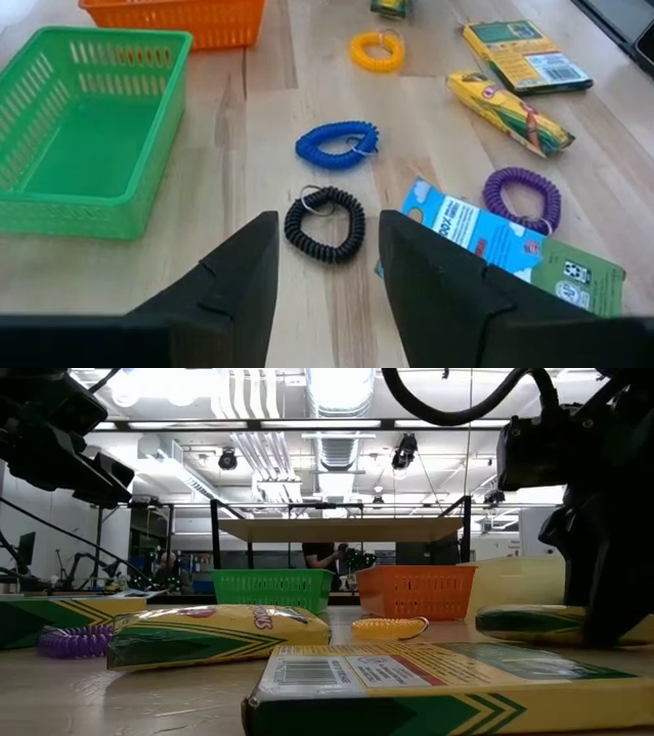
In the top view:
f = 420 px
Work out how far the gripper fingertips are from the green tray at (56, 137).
266 mm
